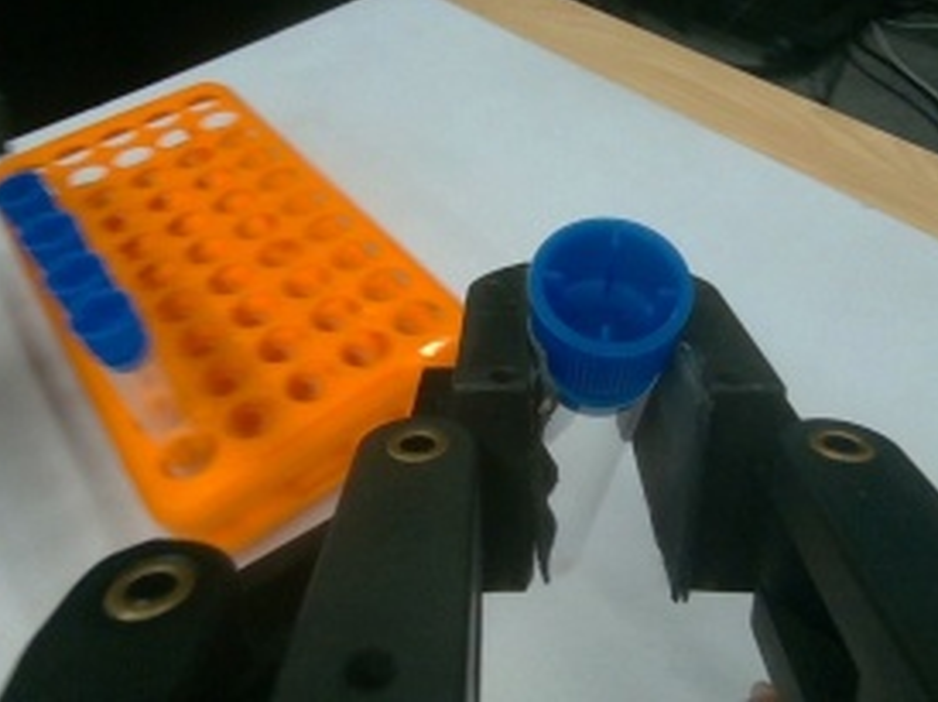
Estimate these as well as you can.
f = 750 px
distance camera the orange rack
Give it in cm. Answer in a sentence.
From the lens, the orange rack is about 27.7 centimetres away.

What's the overall length of the blue cap at <107, 323> (cm)? Answer in a sentence.
Based on the photo, the length of the blue cap at <107, 323> is estimated at 2.2 centimetres.

